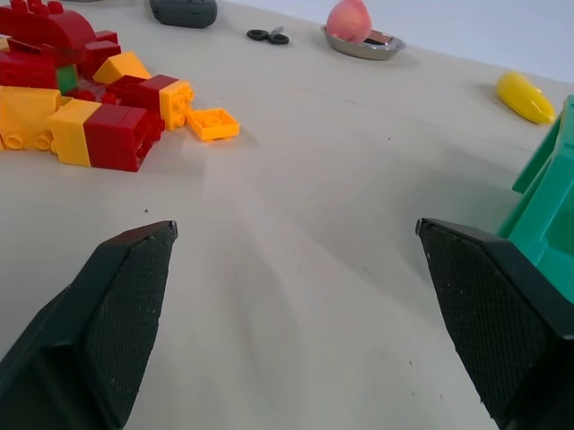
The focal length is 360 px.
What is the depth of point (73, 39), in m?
0.253
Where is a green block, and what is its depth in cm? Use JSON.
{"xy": [66, 75], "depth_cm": 26.1}
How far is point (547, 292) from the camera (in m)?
0.063
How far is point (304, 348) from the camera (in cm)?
16.0
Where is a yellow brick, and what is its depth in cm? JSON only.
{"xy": [66, 123], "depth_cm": 21.4}
